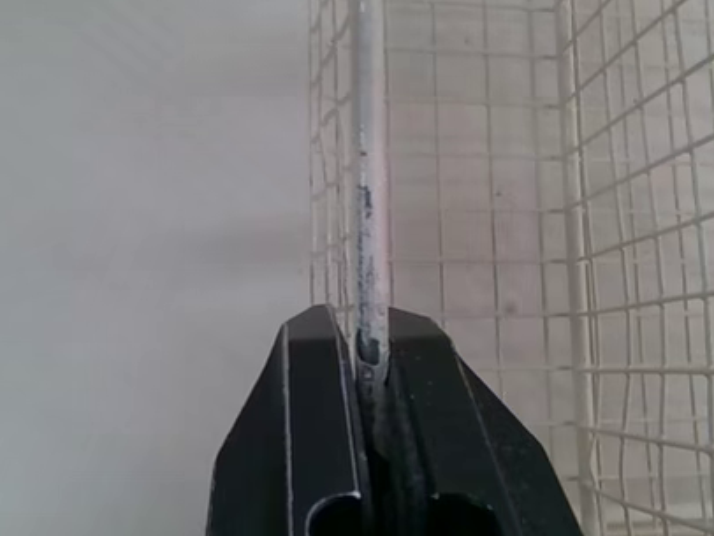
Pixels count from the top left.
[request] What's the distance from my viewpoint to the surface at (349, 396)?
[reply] 70 mm
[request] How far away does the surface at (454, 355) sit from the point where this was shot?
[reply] 76 mm
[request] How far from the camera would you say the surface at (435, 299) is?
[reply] 192 mm
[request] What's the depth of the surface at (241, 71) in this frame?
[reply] 186 mm
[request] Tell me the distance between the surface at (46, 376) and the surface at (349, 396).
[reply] 123 mm
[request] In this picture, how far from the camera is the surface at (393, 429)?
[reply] 70 mm
